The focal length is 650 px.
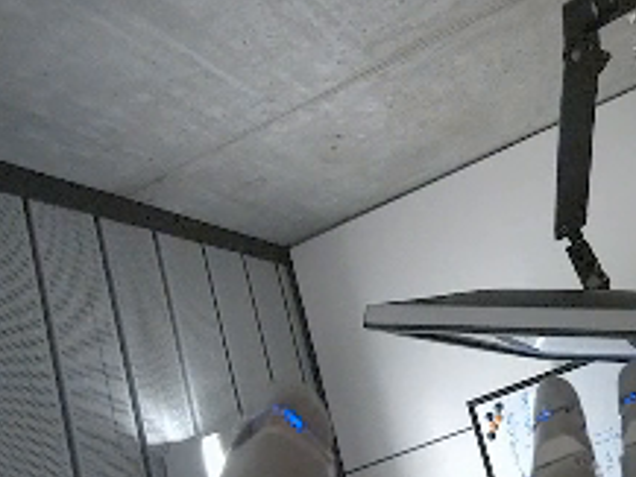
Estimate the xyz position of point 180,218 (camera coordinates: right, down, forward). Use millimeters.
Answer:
(-391, -48, 2323)

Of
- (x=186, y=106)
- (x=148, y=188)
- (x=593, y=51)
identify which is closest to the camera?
(x=593, y=51)

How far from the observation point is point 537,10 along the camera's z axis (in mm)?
1716

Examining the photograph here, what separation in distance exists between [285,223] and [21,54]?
1.121 m

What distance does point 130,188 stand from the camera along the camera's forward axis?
2.114 metres

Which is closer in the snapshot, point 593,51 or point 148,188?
point 593,51

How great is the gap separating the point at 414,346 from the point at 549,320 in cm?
186.4

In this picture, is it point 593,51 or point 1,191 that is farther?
point 1,191

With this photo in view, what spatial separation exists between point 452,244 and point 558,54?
762 millimetres

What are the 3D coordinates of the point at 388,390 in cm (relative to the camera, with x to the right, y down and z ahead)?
(26.6, 52.0, 242.4)

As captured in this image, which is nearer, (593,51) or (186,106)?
(593,51)

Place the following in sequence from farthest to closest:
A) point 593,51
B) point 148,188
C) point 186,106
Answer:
point 148,188 > point 186,106 > point 593,51

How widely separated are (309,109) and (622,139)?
1.013m

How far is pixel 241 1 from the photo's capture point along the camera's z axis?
5.027 feet

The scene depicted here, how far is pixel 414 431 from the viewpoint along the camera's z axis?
2.337 metres

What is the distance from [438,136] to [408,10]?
640 millimetres

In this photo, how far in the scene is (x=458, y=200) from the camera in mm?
2432

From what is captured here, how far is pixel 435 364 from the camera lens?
2348 millimetres

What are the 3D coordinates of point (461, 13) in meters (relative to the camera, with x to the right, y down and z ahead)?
(0.372, -0.526, 1.682)

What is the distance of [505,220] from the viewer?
2.318 metres

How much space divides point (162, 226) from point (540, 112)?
1.267 m

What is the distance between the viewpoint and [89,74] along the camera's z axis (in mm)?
1660

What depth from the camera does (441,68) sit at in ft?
6.139
